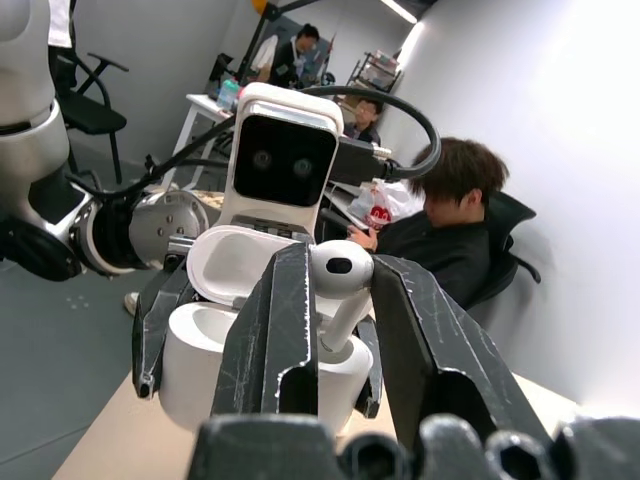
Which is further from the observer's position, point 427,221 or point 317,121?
point 427,221

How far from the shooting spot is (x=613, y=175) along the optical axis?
0.962 meters

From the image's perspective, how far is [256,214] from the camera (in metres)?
0.180

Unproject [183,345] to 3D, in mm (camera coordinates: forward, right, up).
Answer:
(95, -32, -26)

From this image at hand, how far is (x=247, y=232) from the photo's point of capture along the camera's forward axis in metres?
0.149

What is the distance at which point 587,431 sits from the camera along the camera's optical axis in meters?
0.046

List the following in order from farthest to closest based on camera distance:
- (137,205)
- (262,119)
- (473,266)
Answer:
(473,266) > (137,205) > (262,119)

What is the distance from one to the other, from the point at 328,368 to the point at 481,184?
992 mm

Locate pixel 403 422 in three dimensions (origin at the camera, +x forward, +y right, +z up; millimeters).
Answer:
(70, 16, -33)

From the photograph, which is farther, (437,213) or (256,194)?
(437,213)

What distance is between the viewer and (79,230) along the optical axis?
280 mm

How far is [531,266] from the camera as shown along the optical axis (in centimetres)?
104.1

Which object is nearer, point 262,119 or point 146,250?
point 262,119

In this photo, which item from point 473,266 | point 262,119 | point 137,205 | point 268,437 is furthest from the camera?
point 473,266

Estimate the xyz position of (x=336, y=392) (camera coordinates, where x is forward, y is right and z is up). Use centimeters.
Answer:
(10.5, 0.6, -4.1)

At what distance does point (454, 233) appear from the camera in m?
1.026

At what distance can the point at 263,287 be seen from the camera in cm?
7.5

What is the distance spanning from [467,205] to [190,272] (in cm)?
99.2

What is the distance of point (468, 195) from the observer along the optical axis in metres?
0.998

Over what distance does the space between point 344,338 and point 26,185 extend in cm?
24.1

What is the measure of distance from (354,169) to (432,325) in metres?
0.123

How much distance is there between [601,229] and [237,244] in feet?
3.496

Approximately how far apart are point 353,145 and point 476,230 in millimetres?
946
